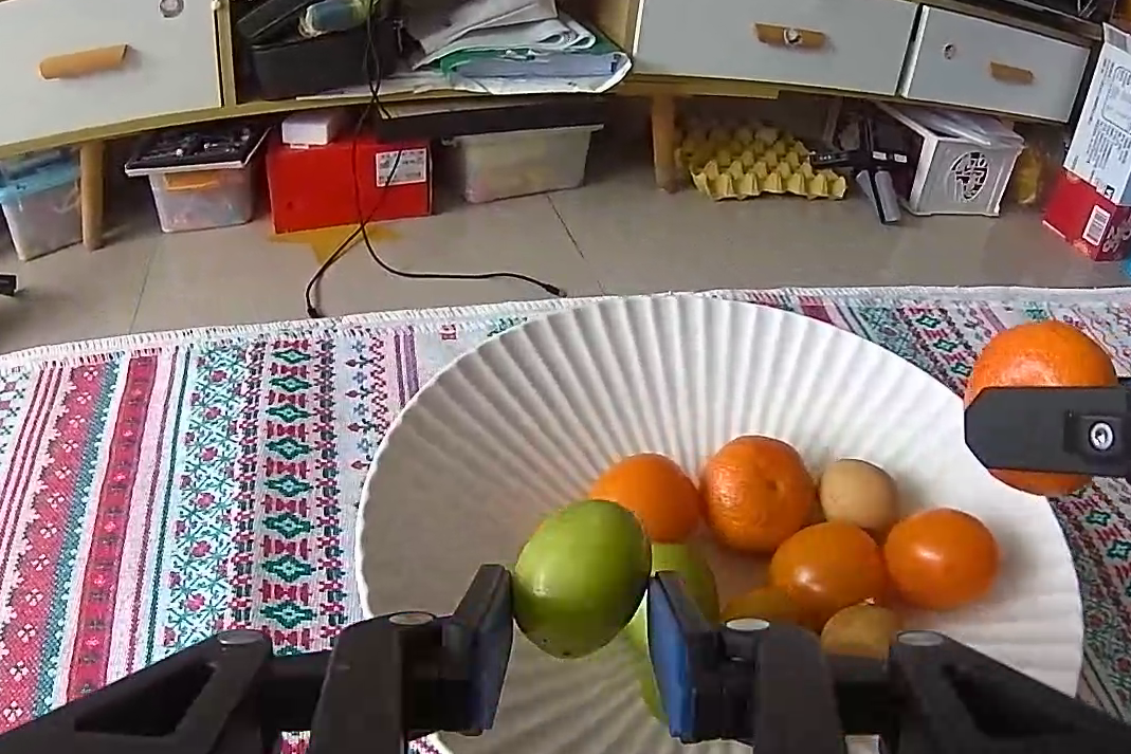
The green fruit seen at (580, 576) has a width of 2.4 cm.
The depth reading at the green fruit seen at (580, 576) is 14.4 cm.
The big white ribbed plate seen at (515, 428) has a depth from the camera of 24.7 cm.
